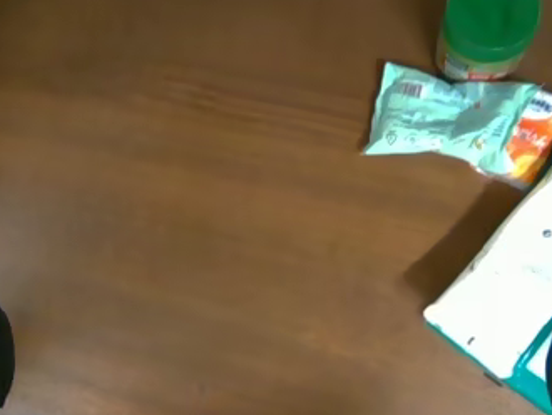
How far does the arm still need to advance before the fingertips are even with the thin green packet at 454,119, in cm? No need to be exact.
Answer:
Around 33 cm.
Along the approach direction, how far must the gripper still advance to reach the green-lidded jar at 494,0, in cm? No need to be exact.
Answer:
Around 33 cm.
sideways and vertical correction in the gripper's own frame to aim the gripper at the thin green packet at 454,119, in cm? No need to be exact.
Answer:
15 cm to the right, 9 cm down.
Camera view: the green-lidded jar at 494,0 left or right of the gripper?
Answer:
Right.
